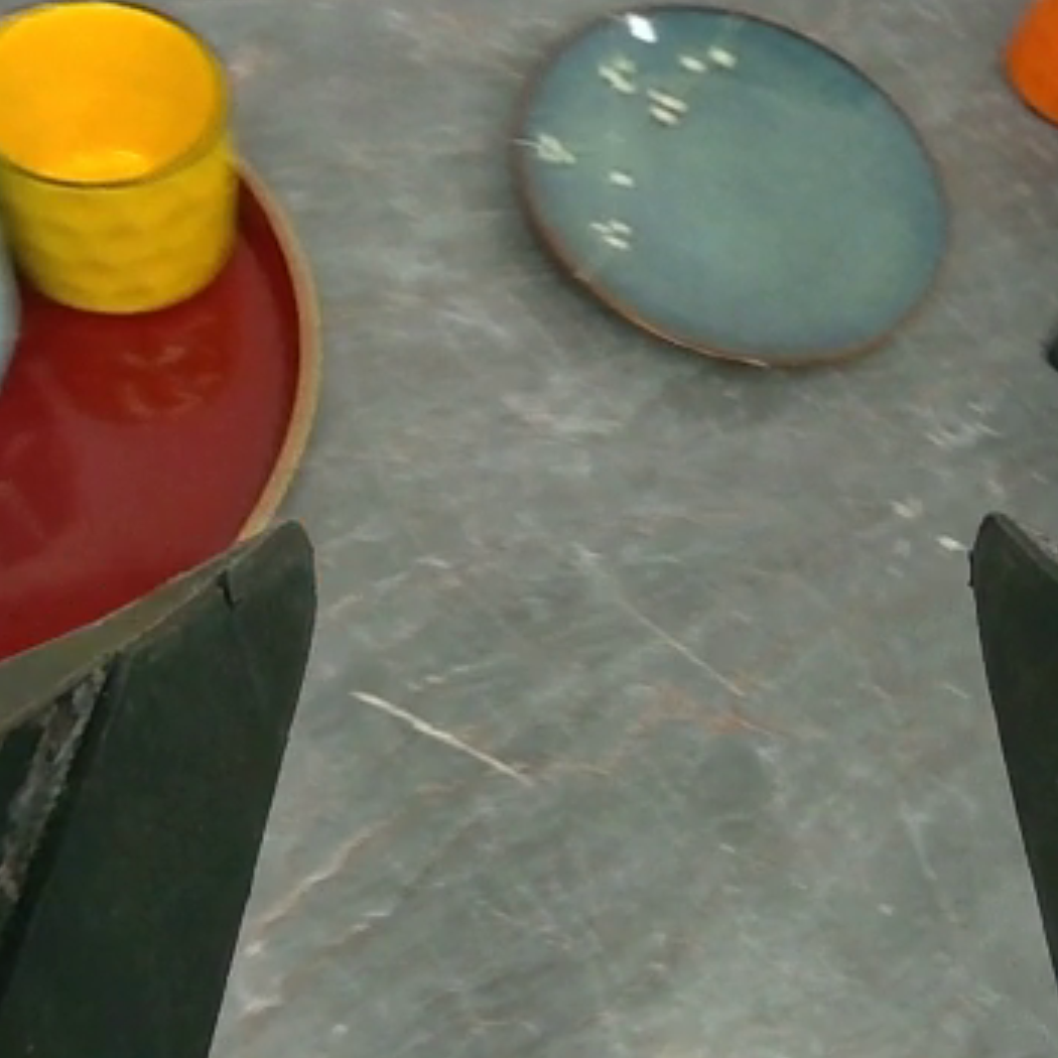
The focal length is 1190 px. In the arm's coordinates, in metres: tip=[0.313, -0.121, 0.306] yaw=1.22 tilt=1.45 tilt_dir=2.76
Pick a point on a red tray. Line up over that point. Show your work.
Red tray: at (137, 442)
Where the gripper would land: (426, 919)
Gap right in the image: about -0.124 m
Gap up in the image: about 0.158 m
Image right, in the arm's axes = (cos(yaw), sin(yaw)) = (cos(1.22), sin(1.22)) = (0.344, 0.939)
Image up, in the arm's axes = (-sin(yaw), cos(yaw)) = (-0.939, 0.344)
Move = gap right * image right + gap up * image up = -0.124 * (0.344, 0.939) + 0.158 * (-0.939, 0.344) = (-0.191, -0.062) m
Goal = tip + move = (0.313, -0.121) + (-0.191, -0.062) = (0.122, -0.183) m
Distance to move = sqrt((-0.191)^2 + (-0.062)^2) = 0.201 m
Lined up already (within 0.02 m)? 0.201 >= 0.02, so no
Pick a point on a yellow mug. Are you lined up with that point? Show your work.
Yellow mug: at (89, 101)
Where the gripper would land: (426, 919)
Gap right in the image: about -0.161 m
Gap up in the image: about 0.270 m
Image right, in the arm's axes = (cos(yaw), sin(yaw)) = (cos(1.22), sin(1.22)) = (0.344, 0.939)
Image up, in the arm's axes = (-sin(yaw), cos(yaw)) = (-0.939, 0.344)
Move = gap right * image right + gap up * image up = -0.161 * (0.344, 0.939) + 0.270 * (-0.939, 0.344) = (-0.309, -0.058) m
Goal = tip + move = (0.313, -0.121) + (-0.309, -0.058) = (0.004, -0.179) m
Distance to move = sqrt((-0.309)^2 + (-0.058)^2) = 0.314 m
Lined up (within 0.02 m)? 0.314 >= 0.02, so no
